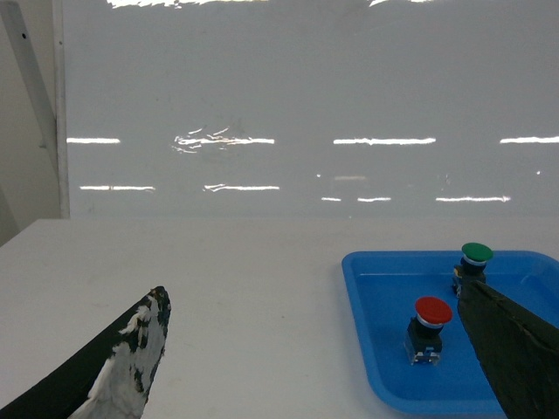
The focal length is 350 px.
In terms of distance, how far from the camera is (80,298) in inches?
19.74

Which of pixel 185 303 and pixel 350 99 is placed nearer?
pixel 185 303

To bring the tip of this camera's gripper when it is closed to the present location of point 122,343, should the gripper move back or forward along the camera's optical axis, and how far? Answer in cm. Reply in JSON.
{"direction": "back", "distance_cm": 2.6}

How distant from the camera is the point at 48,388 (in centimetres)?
6.3

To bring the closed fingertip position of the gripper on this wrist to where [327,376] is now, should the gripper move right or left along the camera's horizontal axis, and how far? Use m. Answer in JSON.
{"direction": "right", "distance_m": 0.036}

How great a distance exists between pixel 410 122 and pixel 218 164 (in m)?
0.389

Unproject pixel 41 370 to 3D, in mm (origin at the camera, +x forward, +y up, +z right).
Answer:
(398, -173, -280)

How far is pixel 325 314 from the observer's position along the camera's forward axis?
0.467 metres

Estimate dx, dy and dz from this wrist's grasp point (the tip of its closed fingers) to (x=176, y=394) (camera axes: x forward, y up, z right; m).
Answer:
(0.270, -0.164, -0.126)

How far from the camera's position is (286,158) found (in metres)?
0.704

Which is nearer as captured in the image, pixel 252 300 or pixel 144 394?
pixel 144 394

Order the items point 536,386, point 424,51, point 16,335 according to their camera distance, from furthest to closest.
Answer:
point 424,51, point 16,335, point 536,386

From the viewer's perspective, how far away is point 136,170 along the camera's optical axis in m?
0.707

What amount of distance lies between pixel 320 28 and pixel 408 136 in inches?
10.56

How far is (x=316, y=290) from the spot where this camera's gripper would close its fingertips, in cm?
42.0

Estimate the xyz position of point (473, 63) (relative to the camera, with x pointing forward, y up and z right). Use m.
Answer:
(0.671, 0.303, 0.360)

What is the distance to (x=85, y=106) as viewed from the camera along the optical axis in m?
0.688

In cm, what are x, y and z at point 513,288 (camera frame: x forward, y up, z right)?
(50.5, -10.0, 32.7)

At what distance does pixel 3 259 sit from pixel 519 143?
0.970m

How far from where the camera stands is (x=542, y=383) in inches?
2.91

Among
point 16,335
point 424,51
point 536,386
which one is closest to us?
point 536,386

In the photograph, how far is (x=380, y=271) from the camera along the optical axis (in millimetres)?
534

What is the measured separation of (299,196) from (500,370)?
63.5 centimetres

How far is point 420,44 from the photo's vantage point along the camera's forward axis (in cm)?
66.5

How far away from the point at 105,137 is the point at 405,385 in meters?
0.680

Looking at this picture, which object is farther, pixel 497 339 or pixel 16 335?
pixel 16 335

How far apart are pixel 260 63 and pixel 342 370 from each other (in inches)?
22.10
